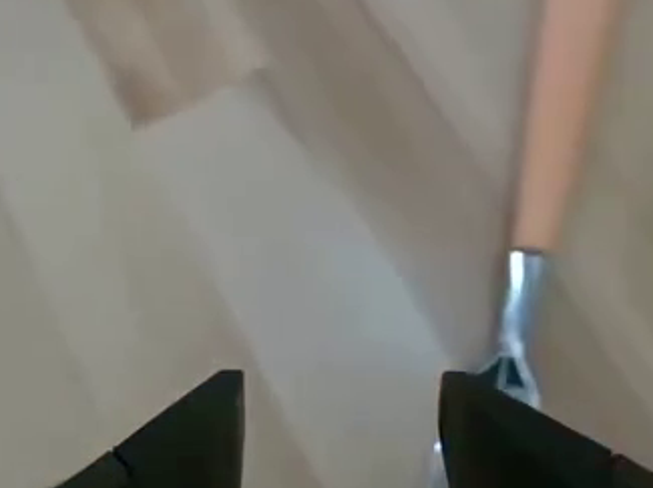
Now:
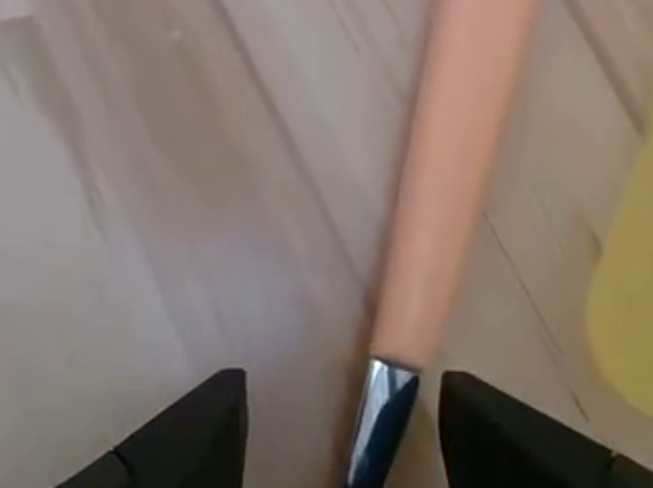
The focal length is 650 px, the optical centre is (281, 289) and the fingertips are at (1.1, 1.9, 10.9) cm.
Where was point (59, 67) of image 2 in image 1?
[286, 95]
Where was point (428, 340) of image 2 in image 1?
[552, 234]
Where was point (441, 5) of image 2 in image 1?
out of view
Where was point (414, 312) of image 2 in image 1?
[538, 212]
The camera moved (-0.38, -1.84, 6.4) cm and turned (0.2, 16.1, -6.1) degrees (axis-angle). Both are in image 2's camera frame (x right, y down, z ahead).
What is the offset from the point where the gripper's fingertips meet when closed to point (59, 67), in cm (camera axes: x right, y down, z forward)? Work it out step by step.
In image 1: (286, 95)
Lens distortion: small
Without the rotation = (286, 95) rotated by (-0.2, -16.1, 6.1) degrees = (121, 83)
Parallax in x = 121 - 59 = 62 px
Pixels from centre = 121 - 281 = -160 px
Depth = (focal length × move right - pixels from centre × move ahead) / parallax = (650 × (-0.38) - (-160) × 6.4) / 62 = (-247 - (-1024)) / 62 = 777 / 62 = 12.5 cm
Right of the camera = (x - centre x) × depth / focal length = (59 - 281) × 12.5 / 650 = -4.3 cm
Down from the camera = (y - centre y) × depth / focal length = (67 - 289) × 12.5 / 650 = -4.3 cm
Offset = (right, down, depth) - fingertips = (-4.3, -4.3, 12.5) - (1.1, 1.9, 10.9) = (-5.4, -6.2, 1.6) cm
Would closing now pinch that exact spot? no
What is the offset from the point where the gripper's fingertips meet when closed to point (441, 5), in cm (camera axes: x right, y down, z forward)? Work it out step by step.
In image 1: out of view, so can't triangulate
Depth by eye ≈ 12.3 cm
Right of the camera = (x - centre x) × depth / focal length = (441 - 281) × 12.3 / 650 = 3.0 cm
Down from the camera = (y - centre y) × depth / focal length = (5 - 289) × 12.3 / 650 = -5.4 cm
Offset = (right, down, depth) - fingertips = (3.0, -5.4, 12.3) - (1.1, 1.9, 10.9) = (1.9, -7.3, 1.4) cm
Would closing now pinch that exact spot? no
